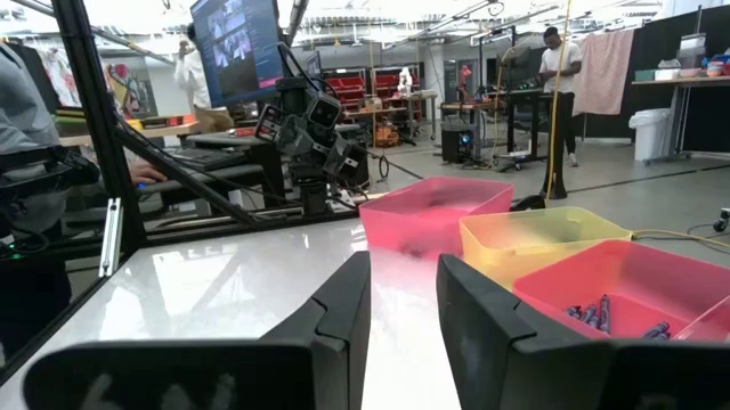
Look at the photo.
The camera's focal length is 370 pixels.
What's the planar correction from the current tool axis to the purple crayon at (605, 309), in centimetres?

The gripper should go 25cm to the right and 19cm down.

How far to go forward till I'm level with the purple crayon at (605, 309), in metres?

0.24m along the approach axis.

